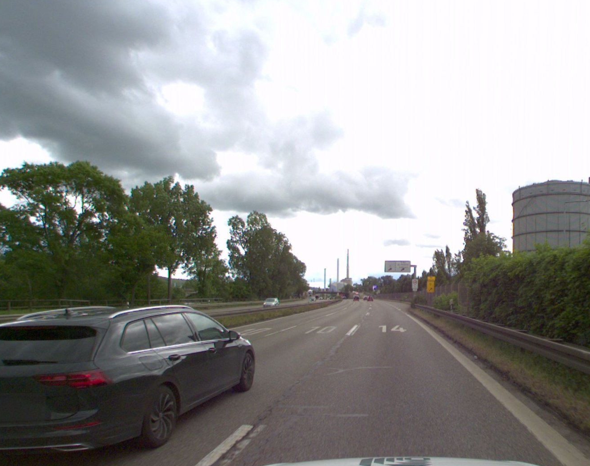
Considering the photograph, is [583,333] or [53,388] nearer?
[53,388]

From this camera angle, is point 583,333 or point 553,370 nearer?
point 553,370

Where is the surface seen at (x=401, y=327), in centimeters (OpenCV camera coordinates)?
(497, 427, 1925)

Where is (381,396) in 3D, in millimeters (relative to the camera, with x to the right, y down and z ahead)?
(1316, 2426, 6206)

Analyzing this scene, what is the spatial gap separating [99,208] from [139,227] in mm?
4502

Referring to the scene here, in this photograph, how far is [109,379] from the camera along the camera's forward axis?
408 cm

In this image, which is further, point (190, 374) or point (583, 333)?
point (583, 333)

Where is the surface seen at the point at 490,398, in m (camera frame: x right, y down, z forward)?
(2.78, 2.32, 5.55)

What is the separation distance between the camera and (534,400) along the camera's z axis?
5.24 metres

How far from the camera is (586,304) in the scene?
21.7ft

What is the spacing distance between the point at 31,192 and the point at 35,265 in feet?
21.1

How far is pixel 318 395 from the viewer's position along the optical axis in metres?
6.49

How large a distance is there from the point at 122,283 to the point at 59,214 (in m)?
12.5

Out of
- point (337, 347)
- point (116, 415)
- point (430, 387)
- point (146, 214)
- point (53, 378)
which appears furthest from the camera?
point (146, 214)

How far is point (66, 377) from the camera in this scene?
12.4 feet

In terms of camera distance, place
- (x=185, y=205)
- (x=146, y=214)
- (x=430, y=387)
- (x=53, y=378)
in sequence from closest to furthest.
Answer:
(x=53, y=378)
(x=430, y=387)
(x=146, y=214)
(x=185, y=205)

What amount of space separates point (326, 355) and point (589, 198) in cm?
2692

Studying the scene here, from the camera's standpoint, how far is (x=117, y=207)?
171ft

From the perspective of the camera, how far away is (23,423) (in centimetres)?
327

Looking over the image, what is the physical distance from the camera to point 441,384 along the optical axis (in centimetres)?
677

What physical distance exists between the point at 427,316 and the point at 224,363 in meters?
19.8

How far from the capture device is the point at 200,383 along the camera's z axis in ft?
18.6

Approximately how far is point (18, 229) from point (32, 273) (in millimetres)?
4178
